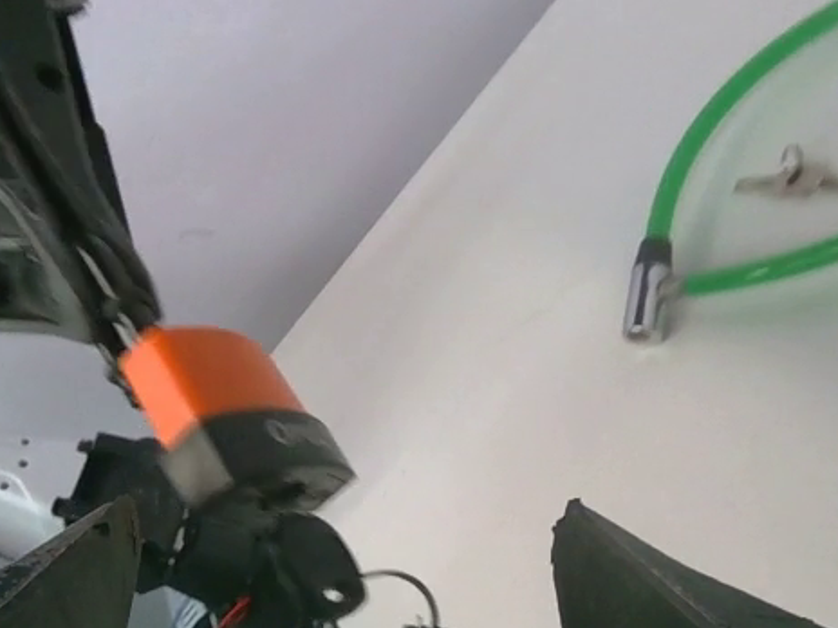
If the jaws kept going straight ahead, would they pass within 5 centimetres of the padlock at column 215, row 403? Answer yes or no.
=> Yes
Tell me how much farther the gripper must advance to line up with the padlock at column 215, row 403. (Unit: cm)
=> 2.2
